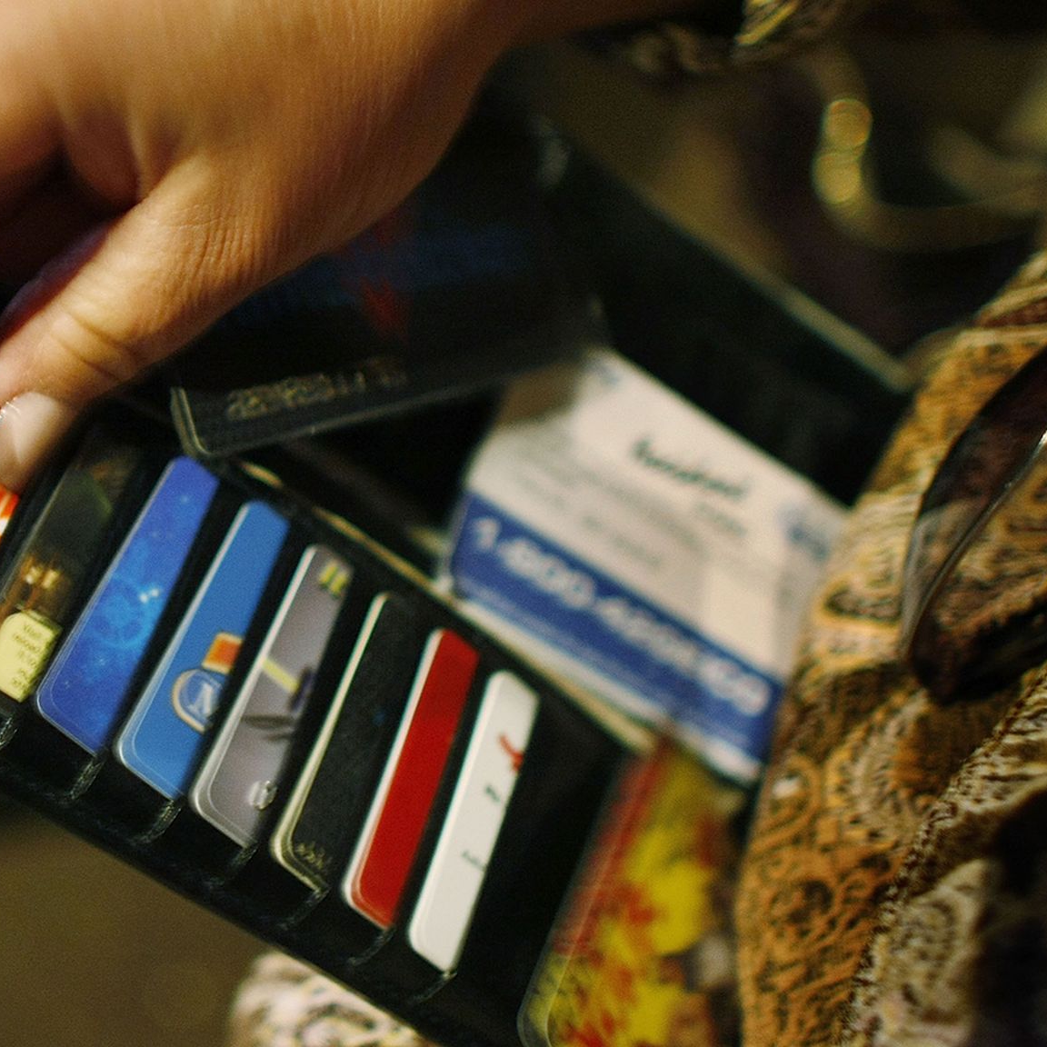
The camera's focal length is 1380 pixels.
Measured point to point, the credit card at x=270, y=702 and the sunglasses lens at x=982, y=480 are 12 centimeters apart.
